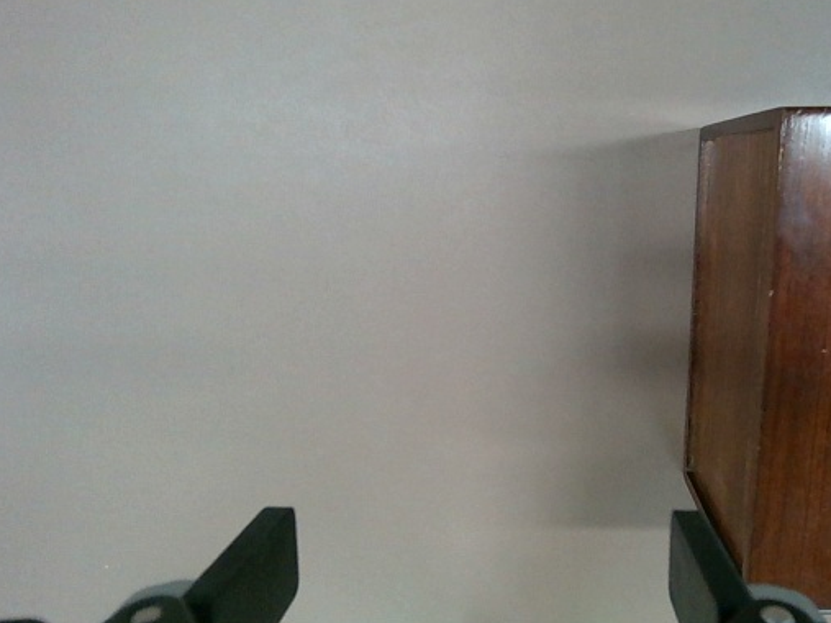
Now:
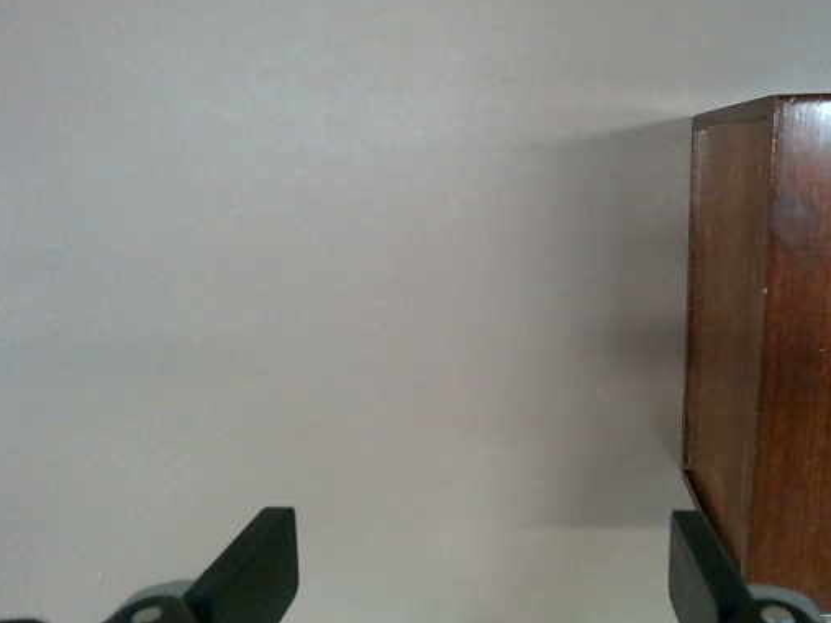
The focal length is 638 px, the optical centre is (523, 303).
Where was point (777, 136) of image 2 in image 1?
[784, 146]
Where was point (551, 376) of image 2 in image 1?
[558, 378]
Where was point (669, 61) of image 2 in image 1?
[678, 74]
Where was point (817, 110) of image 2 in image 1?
[822, 122]
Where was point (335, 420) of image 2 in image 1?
[345, 418]
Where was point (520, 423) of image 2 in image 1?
[526, 424]
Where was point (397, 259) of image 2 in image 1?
[410, 261]
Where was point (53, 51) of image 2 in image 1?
[82, 53]
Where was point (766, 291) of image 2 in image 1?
[771, 293]
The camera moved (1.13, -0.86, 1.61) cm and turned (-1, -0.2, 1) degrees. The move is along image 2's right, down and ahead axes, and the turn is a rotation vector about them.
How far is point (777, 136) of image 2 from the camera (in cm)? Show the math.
Same point in image 1: (784, 146)
Lens distortion: small
Corrected for the turn = (784, 146) rotated by (1, 0.2, -1) degrees = (785, 129)
Parallax in x = 785 - 777 = 8 px, too small to triangulate
Depth by eye ~ 36.3 cm
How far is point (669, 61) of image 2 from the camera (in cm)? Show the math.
Same point in image 1: (678, 74)
Lens distortion: small
Corrected for the turn = (678, 74) rotated by (1, 0.2, -1) degrees = (677, 58)
Parallax in x = 677 - 669 = 8 px, too small to triangulate
Depth by eye ~ 55.2 cm
